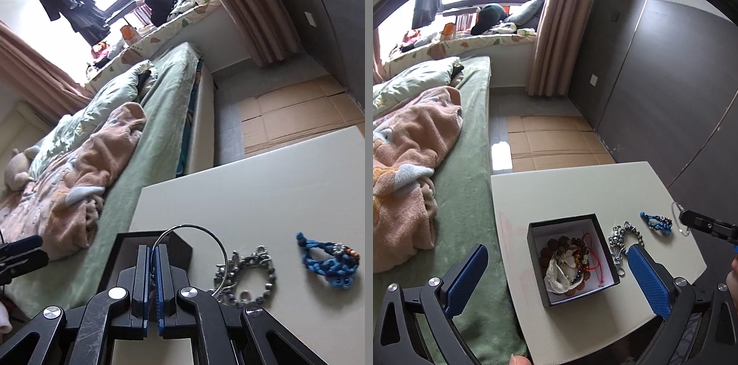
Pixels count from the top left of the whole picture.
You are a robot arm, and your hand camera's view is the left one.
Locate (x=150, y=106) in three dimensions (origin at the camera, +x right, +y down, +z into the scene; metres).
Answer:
(-0.115, -0.297, 0.783)

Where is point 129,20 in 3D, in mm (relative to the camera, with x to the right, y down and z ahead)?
(-513, -1895, 1866)

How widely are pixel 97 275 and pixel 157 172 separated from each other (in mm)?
287

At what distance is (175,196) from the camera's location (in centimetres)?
38.4

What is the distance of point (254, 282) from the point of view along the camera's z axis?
21.6 cm

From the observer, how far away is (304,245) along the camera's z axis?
20.1 centimetres

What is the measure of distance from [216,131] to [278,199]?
102.9 centimetres

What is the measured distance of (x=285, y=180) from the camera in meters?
0.276

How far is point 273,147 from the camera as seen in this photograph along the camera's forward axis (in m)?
0.916

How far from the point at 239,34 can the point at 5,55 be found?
2.218m

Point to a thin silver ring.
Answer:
(214, 237)

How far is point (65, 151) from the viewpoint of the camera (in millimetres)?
1020

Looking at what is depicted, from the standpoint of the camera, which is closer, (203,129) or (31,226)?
(31,226)

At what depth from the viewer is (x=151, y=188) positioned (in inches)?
17.24

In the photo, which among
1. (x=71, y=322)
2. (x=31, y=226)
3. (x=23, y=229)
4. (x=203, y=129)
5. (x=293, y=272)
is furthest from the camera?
(x=203, y=129)

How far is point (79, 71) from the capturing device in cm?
189.8

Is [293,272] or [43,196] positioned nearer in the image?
[293,272]

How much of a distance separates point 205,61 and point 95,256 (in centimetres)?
165.4
